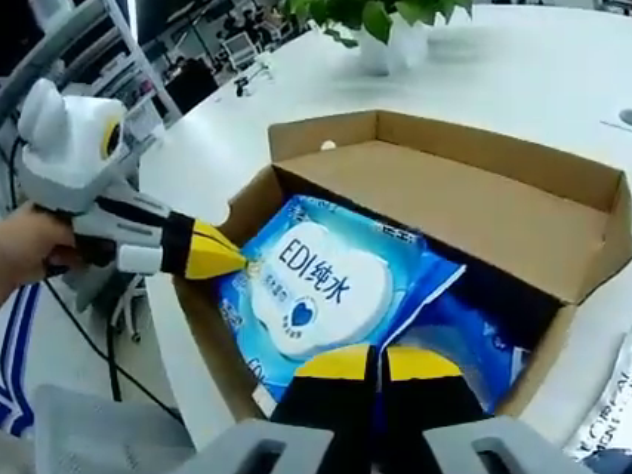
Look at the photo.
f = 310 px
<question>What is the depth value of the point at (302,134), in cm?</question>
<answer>32.8 cm</answer>
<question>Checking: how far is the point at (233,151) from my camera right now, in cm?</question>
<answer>66.7 cm</answer>
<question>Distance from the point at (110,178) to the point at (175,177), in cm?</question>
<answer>62.2 cm</answer>
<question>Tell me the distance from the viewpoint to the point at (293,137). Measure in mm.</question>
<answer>324 mm</answer>
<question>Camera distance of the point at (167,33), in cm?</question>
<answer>487.6 cm</answer>
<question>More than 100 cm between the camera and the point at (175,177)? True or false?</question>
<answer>false</answer>
